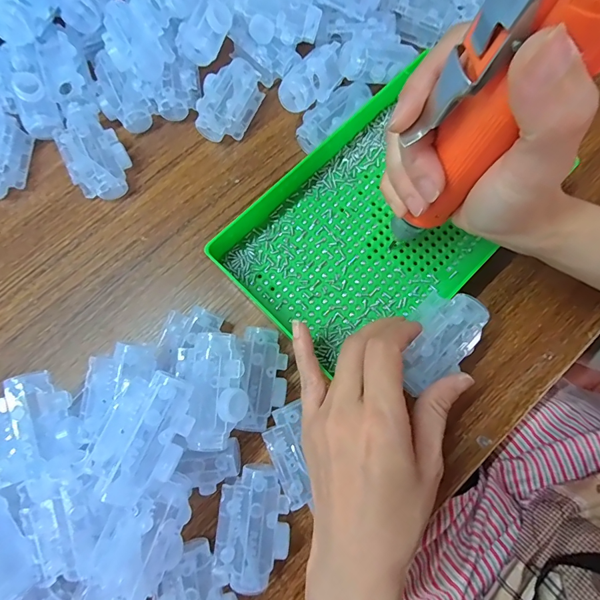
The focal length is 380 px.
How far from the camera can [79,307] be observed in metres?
0.293

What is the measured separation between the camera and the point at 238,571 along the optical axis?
230mm

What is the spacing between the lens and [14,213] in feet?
1.024

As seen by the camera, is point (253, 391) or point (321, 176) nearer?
point (253, 391)

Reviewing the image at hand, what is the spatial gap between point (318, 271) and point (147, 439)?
162 millimetres

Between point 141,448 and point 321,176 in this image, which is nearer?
point 141,448

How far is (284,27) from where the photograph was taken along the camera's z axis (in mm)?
305

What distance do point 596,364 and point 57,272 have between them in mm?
606

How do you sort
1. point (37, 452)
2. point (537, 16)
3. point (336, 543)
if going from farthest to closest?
1. point (37, 452)
2. point (336, 543)
3. point (537, 16)

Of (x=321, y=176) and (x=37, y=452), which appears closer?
(x=37, y=452)

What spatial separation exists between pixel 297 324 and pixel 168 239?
143mm

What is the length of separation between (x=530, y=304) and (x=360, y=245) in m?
0.140

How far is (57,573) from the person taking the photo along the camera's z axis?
20.4cm

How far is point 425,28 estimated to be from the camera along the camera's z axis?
0.332m

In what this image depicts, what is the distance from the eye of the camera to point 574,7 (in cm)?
11.0

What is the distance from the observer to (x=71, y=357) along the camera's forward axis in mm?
285

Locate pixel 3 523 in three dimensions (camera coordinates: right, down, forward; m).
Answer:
(-0.168, 0.126, 0.212)

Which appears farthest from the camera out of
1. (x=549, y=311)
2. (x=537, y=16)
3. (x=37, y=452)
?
(x=549, y=311)

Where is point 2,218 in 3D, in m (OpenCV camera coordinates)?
(-0.247, -0.068, 0.311)

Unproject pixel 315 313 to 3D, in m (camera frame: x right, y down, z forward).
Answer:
(0.011, 0.010, 0.281)

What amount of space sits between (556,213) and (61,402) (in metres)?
0.301

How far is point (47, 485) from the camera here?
20.0cm

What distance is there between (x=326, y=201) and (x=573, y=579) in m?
0.349
